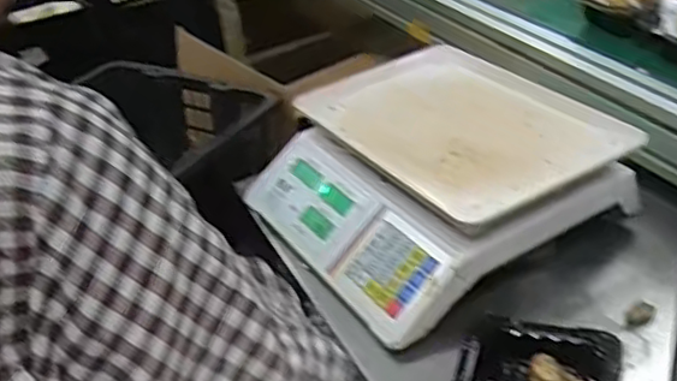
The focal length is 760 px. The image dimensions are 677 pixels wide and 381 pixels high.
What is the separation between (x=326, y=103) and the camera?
918mm

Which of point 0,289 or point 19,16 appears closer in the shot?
point 0,289

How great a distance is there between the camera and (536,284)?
74.6 cm

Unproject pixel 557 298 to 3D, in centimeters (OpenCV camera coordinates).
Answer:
(21.3, 10.5, 74.2)

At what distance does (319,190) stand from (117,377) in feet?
1.661

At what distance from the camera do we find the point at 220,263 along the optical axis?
406 millimetres

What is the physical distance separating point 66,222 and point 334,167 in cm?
53.9

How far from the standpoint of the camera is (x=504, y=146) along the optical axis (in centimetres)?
78.4

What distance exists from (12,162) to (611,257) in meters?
0.626

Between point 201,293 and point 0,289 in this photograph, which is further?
point 201,293

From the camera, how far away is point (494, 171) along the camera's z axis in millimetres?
761

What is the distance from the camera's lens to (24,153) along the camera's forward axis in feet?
1.117

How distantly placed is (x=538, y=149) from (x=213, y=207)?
1.495ft

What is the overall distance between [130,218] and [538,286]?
48.3 cm

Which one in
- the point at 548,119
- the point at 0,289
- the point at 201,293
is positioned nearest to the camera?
the point at 0,289

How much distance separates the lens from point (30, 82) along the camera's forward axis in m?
0.380

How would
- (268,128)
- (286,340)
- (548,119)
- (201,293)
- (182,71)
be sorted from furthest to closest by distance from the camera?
(182,71), (268,128), (548,119), (286,340), (201,293)

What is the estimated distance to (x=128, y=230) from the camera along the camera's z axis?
0.368m

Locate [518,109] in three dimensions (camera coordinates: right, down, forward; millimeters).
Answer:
(195, -87, 824)

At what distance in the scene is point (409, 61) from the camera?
969 mm

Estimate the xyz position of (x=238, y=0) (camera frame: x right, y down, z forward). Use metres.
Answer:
(-0.214, -0.408, 1.645)

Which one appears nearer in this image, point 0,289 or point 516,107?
point 0,289

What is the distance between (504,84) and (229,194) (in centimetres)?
40.6
